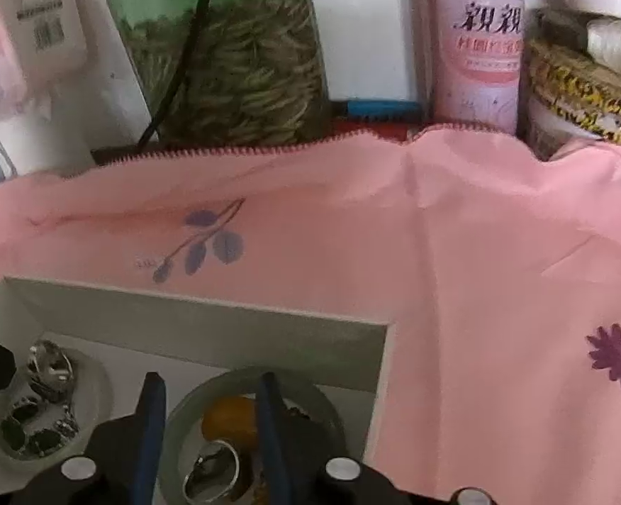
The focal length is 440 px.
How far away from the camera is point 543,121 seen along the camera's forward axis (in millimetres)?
226

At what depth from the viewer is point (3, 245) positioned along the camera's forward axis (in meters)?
0.254

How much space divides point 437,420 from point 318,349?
5.6cm

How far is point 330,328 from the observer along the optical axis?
0.143 meters

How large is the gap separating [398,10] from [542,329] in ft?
0.709

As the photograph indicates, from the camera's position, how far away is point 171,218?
0.817 ft

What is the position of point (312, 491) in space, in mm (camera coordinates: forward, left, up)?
(75, -2, -46)

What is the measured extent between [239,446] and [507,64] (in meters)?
0.235

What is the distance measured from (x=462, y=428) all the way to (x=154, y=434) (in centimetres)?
11.7

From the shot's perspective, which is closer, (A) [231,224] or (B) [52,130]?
(A) [231,224]

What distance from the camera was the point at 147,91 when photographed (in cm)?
24.0

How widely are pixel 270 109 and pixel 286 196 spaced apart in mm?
50

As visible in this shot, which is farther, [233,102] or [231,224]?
[231,224]

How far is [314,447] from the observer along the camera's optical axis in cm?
8.9

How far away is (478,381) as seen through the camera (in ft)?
0.537

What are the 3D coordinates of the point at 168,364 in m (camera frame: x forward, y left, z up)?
(0.181, 0.062, -0.050)

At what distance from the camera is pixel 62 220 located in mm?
238

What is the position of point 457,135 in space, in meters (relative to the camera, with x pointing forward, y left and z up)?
(0.237, -0.088, 0.067)

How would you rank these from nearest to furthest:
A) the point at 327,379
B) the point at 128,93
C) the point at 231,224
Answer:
1. the point at 327,379
2. the point at 231,224
3. the point at 128,93

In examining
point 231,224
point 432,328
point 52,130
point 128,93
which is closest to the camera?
point 432,328

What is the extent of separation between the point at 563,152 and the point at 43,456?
0.982 ft

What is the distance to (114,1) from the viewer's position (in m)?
0.206

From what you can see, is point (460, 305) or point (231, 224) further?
point (231, 224)
